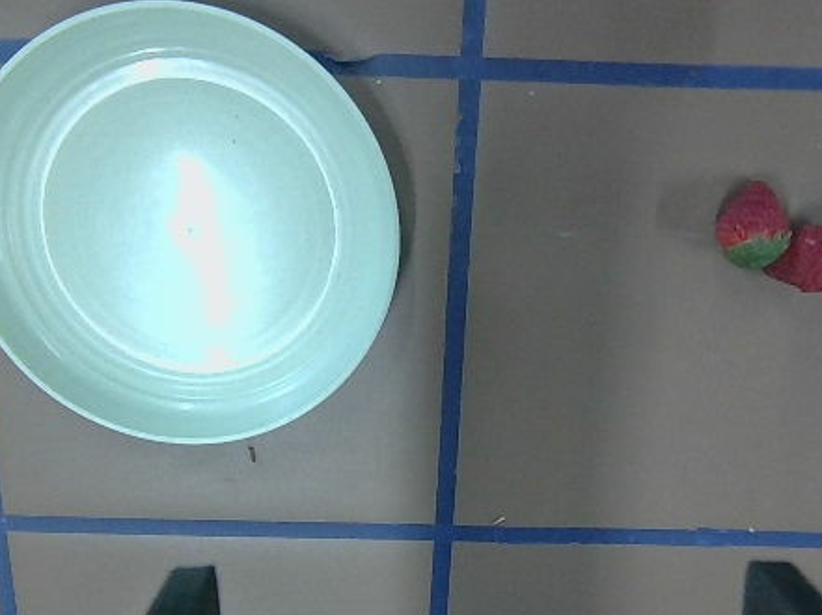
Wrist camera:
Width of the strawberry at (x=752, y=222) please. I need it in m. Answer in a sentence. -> From the image, the width of the strawberry at (x=752, y=222) is estimated at 0.032 m.
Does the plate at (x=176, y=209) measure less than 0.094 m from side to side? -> No
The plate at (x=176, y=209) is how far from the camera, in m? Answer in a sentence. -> From where the picture was taken, the plate at (x=176, y=209) is about 0.400 m away.
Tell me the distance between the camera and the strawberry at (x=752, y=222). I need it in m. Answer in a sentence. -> Seen from the camera, the strawberry at (x=752, y=222) lies at a depth of 0.388 m.
